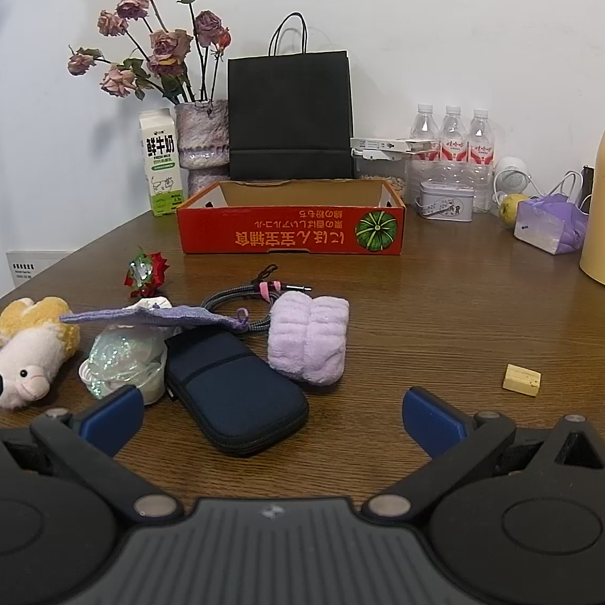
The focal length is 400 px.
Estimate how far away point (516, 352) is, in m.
0.323
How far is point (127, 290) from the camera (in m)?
0.494
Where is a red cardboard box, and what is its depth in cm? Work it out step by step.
Pixel: (325, 216)
Edges: (177, 215), (403, 217)
Span in the image = √((403 − 177)² + (217 − 215)²) = 226 px
True span ≈ 32.4 cm
Depth = focal length × true span / span in the image = 400 × 32.4 / 226 = 57.3 cm
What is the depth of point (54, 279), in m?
0.547
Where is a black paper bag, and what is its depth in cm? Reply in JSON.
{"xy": [289, 105], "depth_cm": 73.0}
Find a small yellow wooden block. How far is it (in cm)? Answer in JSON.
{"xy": [524, 381], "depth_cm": 26.8}
